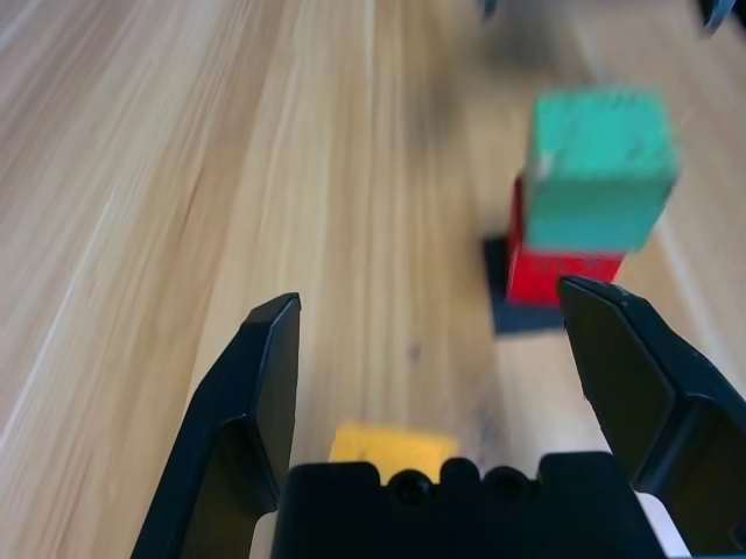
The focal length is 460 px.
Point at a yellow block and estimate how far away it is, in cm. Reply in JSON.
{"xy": [394, 451], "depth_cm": 14.3}
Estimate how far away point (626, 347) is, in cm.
8.9
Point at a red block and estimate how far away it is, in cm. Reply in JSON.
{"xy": [534, 273], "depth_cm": 18.6}
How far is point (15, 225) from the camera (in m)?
0.288
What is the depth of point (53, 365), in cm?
22.6
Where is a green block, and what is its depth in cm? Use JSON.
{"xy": [602, 168], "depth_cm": 14.1}
